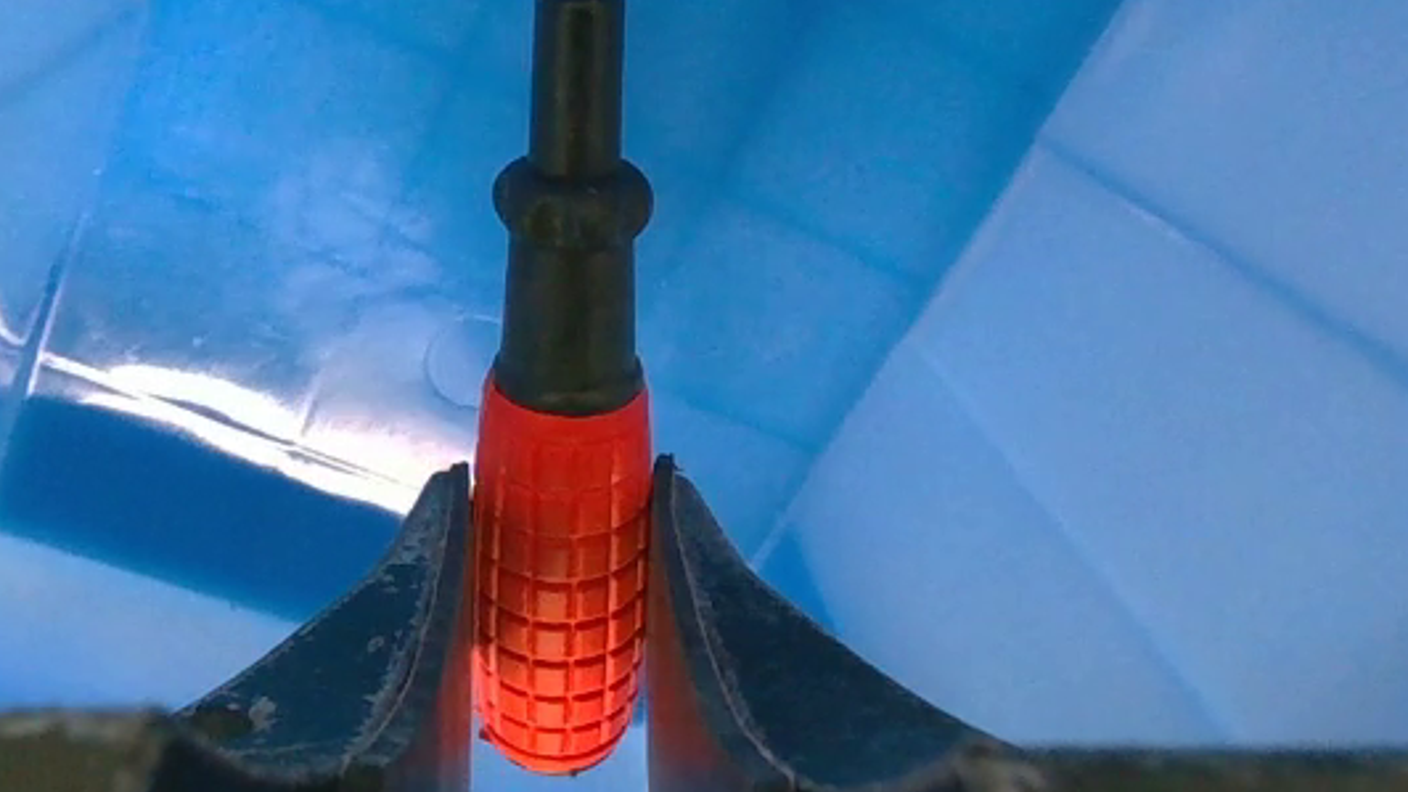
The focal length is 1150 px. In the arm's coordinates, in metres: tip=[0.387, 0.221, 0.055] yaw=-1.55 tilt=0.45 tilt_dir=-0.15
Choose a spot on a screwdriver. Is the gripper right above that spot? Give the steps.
Screwdriver: at (562, 576)
Where the gripper would land: (566, 498)
Gap right in the image ≈ -0.003 m
Gap up in the image ≈ 0.003 m
Image right, in the arm's axes = (cos(yaw), sin(yaw)) = (cos(-1.55), sin(-1.55)) = (0.021, -1.000)
Image up, in the arm's axes = (-sin(yaw), cos(yaw)) = (1.000, 0.021)
Move = gap right × image right + gap up × image up = -0.003 × (0.021, -1.000) + 0.003 × (1.000, 0.021) = (0.003, 0.003) m
Goal = tip + move = (0.387, 0.221) + (0.003, 0.003) = (0.390, 0.224) m
Length of the move = √(0.003² + 0.003²) = 0.004 m
Lined up (within 0.02 m)? 0.004 < 0.02, so yes
